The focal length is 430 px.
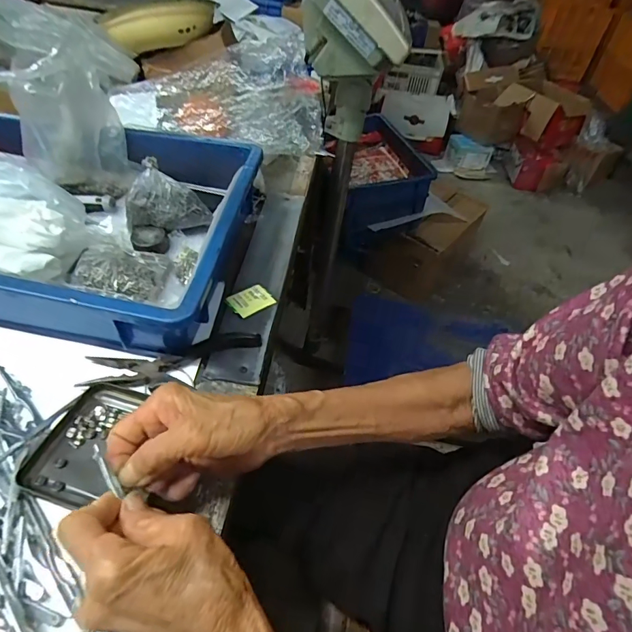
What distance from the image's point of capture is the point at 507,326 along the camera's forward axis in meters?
1.36

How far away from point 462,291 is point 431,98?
1.47 metres

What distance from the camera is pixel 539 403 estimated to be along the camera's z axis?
1.014 ft

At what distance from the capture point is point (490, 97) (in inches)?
96.90

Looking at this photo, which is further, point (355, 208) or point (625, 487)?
point (355, 208)

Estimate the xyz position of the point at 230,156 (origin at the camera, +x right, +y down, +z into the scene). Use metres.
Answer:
(-0.110, -0.205, 0.555)

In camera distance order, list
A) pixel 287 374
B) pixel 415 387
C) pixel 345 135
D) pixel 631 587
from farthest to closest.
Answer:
pixel 287 374 > pixel 345 135 > pixel 415 387 > pixel 631 587

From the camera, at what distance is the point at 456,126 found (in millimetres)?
2402

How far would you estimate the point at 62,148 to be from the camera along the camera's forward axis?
0.50m

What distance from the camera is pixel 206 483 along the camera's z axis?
12.95 inches

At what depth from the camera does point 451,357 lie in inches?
48.75

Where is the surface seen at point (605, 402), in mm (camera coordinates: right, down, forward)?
(157, 47, 235)

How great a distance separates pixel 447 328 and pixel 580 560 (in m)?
1.07

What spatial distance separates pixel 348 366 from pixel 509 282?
89.6 centimetres

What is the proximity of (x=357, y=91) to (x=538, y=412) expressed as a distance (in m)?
0.64

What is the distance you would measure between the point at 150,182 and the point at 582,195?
2.41m

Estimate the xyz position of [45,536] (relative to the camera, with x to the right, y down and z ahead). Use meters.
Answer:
(-0.179, 0.146, 0.285)

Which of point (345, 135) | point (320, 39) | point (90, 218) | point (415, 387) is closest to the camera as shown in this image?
point (415, 387)

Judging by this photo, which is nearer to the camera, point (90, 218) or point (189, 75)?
point (90, 218)

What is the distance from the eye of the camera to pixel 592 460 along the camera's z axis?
0.24 metres

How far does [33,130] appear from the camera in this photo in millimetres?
478

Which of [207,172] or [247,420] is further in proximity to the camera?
[207,172]

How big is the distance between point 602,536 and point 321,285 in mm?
1248
